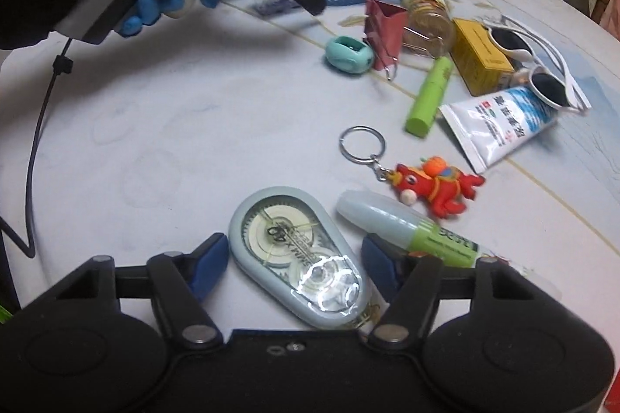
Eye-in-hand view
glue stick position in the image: column 413, row 229
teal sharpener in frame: yes
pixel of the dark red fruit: no dark red fruit in this image
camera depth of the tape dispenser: 15.6 cm
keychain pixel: column 430, row 185
